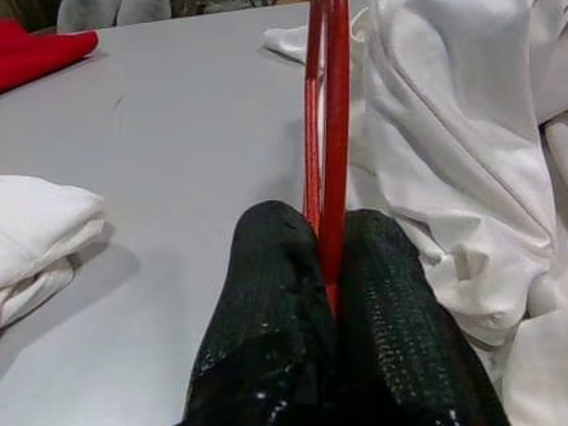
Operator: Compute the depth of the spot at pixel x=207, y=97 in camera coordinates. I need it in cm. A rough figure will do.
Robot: That's 46 centimeters.
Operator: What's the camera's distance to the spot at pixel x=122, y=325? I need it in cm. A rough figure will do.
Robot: Somewhere near 25 centimeters.
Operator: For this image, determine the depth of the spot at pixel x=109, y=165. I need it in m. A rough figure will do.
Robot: Maybe 0.38 meters.
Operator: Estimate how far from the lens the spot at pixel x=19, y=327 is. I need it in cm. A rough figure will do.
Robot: Approximately 26 centimeters.
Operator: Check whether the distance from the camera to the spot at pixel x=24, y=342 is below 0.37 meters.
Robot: yes
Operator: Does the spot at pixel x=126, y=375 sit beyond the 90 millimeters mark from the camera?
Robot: yes
